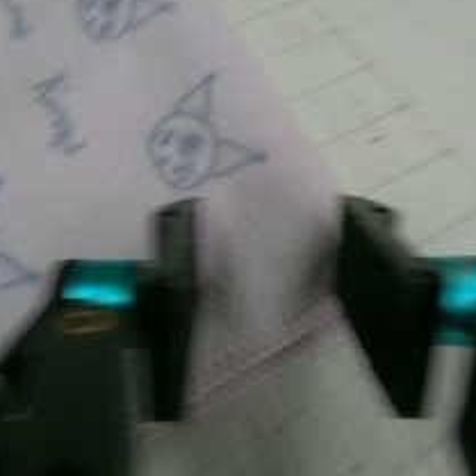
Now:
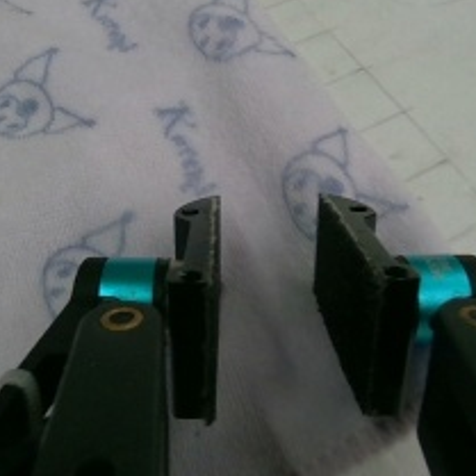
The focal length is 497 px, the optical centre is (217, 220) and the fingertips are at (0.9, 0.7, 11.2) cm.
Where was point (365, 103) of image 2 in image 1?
[332, 59]
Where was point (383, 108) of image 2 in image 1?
[346, 64]
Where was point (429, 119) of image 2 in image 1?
[393, 71]
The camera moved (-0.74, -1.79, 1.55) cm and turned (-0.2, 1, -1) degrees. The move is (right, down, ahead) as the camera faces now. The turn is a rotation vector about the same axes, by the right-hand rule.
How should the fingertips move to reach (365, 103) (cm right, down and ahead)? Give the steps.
Match in image 1: (332, 59)
Lens distortion: small
With the camera's turn undone = (332, 59) rotated by (0.2, -1, 1) degrees = (326, 60)
Shift in y = 60 − 103 = -43 px
Pixels from centre = 60 − 220 = -160 px
Depth = (focal length × move down − pixels from centre × move ahead) / shift = (497 × (-1.79) − (-160) × 1.55) / (-43) = (-889.63 − (-248)) / (-43) = -641.63 / (-43) = 14.9 cm
Right of the camera = (x − centre x) × depth / focal length = (365 − 217) × 14.9 / 497 = 4.4 cm
Down from the camera = (y − centre y) × depth / focal length = (103 − 220) × 14.9 / 497 = -3.5 cm
Offset = (right, down, depth) − fingertips = (4.4, -3.5, 14.9) − (0.9, 0.7, 11.2) = (3.5, -4.2, 3.7) cm
Would closing now pinch that exact spot? no
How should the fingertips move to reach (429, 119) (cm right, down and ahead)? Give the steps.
Match in image 1: (393, 71)
Lens distortion: small
With the camera's turn undone = (393, 71) rotated by (0.2, -1, 1) degrees = (386, 73)
Shift in y = 73 − 119 = -46 px
Pixels from centre = 73 − 220 = -147 px
Depth = (focal length × move down − pixels from centre × move ahead) / shift = (497 × (-1.79) − (-147) × 1.55) / (-46) = (-889.63 − (-227.85)) / (-46) = -661.78 / (-46) = 14.4 cm
Right of the camera = (x − centre x) × depth / focal length = (429 − 217) × 14.4 / 497 = 6.1 cm
Down from the camera = (y − centre y) × depth / focal length = (119 − 220) × 14.4 / 497 = -2.9 cm
Offset = (right, down, depth) − fingertips = (6.1, -2.9, 14.4) − (0.9, 0.7, 11.2) = (5.2, -3.6, 3.2) cm
Would closing now pinch that exact spot? no
